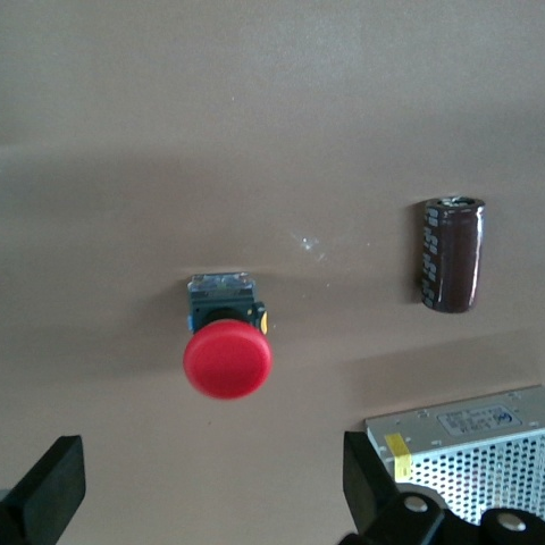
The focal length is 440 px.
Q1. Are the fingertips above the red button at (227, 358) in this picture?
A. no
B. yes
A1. A.

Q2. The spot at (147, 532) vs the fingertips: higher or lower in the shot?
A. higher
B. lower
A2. B.

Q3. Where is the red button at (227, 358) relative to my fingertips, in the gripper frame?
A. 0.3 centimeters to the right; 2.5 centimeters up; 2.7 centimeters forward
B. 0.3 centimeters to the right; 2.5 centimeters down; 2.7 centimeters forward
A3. A.

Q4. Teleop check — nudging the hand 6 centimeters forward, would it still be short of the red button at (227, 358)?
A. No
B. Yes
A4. A.

